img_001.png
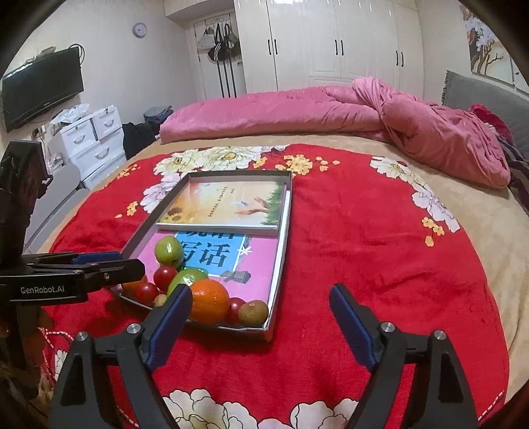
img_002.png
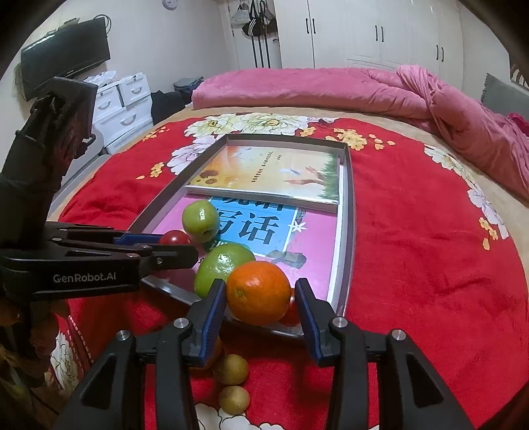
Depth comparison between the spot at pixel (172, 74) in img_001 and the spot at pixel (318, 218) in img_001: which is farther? spot at pixel (172, 74) in img_001
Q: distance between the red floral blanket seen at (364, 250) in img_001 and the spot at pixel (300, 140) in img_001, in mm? 480
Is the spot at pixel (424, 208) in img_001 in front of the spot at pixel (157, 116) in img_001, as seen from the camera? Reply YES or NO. YES
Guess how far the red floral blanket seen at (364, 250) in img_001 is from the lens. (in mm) 240
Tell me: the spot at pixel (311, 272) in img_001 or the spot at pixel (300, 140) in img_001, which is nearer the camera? spot at pixel (311, 272) in img_001
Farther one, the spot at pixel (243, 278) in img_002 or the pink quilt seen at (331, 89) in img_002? pink quilt seen at (331, 89) in img_002
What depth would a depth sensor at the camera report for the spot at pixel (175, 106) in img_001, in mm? 2270
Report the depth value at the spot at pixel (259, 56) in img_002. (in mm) 2292
